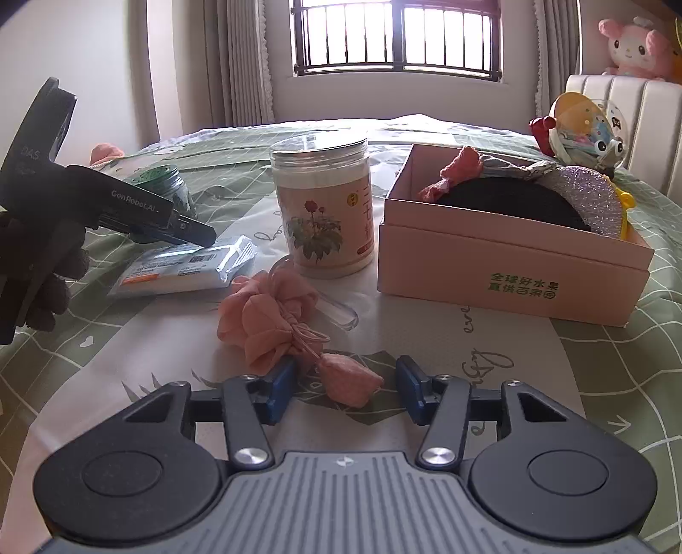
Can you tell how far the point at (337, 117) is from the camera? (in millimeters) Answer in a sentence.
The z-distance from the camera to the point at (337, 117) is 1917 mm.
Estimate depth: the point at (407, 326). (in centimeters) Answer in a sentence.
The point at (407, 326) is at a depth of 19.3 cm.
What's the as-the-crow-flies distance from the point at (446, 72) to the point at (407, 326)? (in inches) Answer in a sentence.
The actual distance between the point at (446, 72) and the point at (407, 326) is close to 83.7 in.
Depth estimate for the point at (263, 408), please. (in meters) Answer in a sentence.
From the lens, the point at (263, 408) is about 0.090 m away.
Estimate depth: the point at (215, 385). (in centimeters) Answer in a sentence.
Looking through the camera, the point at (215, 385) is about 15.9 cm away.
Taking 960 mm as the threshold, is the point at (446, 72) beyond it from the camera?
Yes
